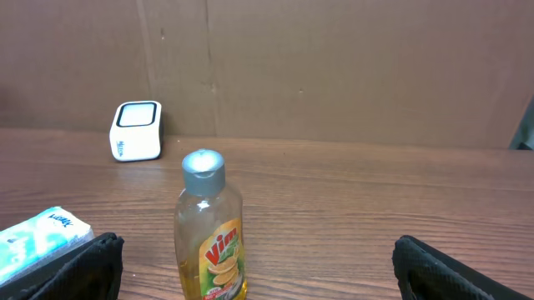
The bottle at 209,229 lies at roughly 8.1 inches from the camera.
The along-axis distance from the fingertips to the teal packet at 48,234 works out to 3.2 inches.
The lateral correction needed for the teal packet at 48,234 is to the left.
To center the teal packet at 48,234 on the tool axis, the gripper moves 6.3 inches left and 2.8 inches down.
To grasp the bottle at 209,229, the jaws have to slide left.
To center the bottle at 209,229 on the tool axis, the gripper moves 1.7 inches left and 2.8 inches down.
